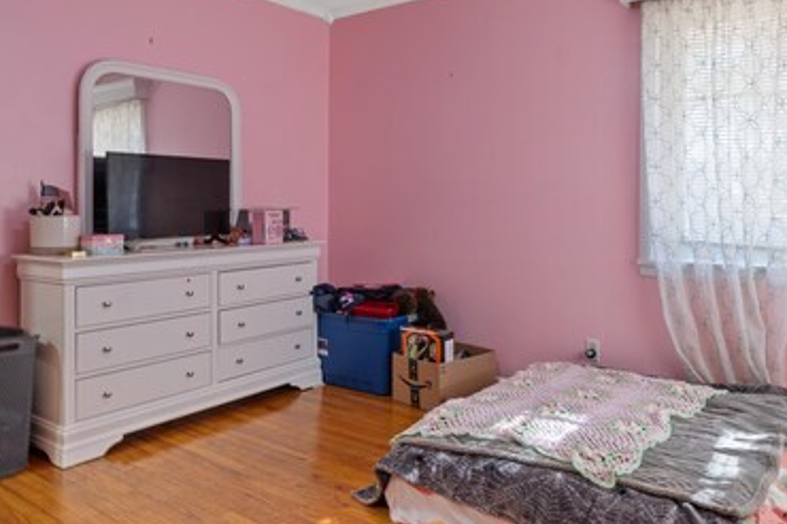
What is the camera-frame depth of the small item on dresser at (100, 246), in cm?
300.8
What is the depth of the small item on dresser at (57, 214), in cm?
287.1
